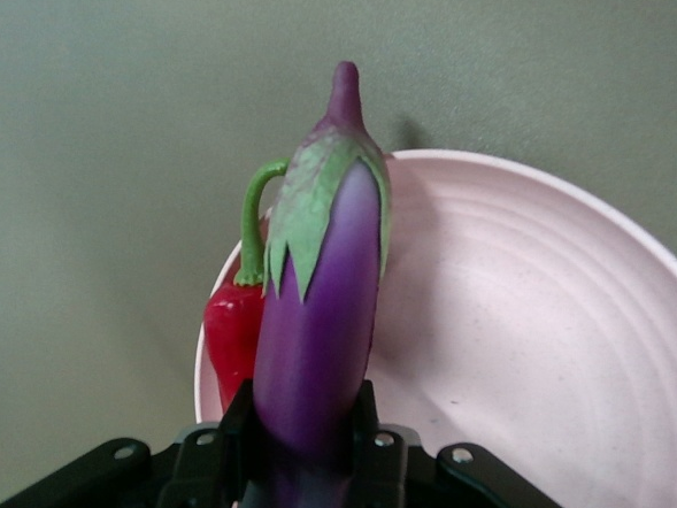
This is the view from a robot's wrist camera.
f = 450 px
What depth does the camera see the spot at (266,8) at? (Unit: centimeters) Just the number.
21.1
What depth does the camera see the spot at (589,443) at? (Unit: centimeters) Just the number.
14.8
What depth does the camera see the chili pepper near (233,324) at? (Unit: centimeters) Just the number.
17.0
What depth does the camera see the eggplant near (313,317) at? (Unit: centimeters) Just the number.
12.1
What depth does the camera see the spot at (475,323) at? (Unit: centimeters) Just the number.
16.5
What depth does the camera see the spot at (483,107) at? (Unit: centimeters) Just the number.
16.6
